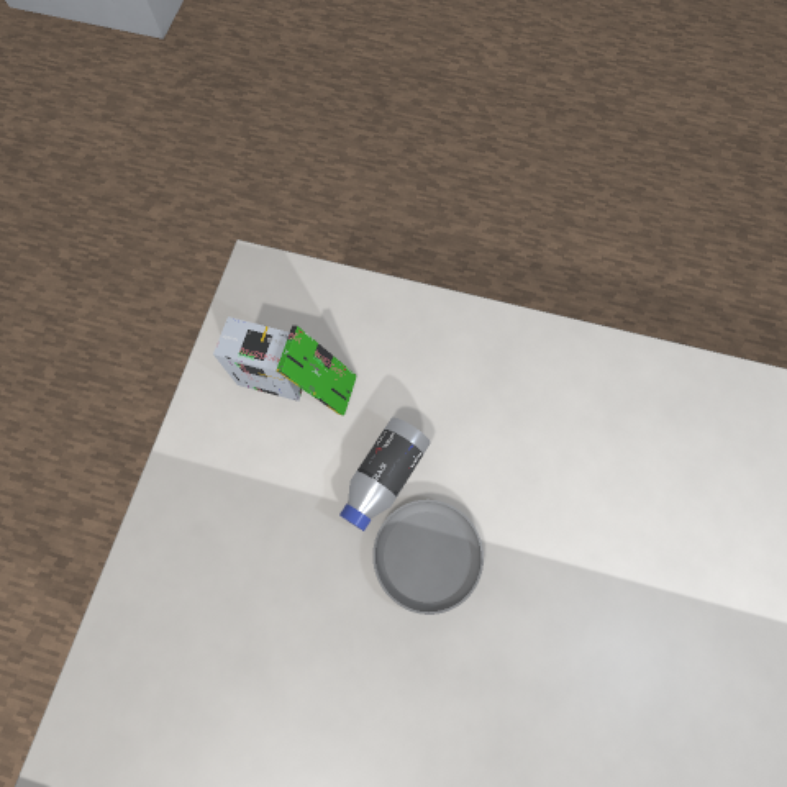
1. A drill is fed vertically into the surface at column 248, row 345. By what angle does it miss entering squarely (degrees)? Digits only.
0
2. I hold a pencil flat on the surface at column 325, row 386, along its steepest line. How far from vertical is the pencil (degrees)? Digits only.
27
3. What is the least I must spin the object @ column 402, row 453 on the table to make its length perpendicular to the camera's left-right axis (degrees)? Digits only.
33
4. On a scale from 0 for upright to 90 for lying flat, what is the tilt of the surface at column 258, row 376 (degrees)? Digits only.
0
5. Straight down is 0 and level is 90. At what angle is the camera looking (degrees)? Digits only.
18
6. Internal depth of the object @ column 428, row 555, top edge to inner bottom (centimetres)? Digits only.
1.5
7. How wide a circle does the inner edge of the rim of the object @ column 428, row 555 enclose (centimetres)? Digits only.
10.5
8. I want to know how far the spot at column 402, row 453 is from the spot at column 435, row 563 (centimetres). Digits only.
11.7
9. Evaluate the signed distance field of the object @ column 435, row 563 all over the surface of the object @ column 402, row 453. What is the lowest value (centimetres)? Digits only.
0.5
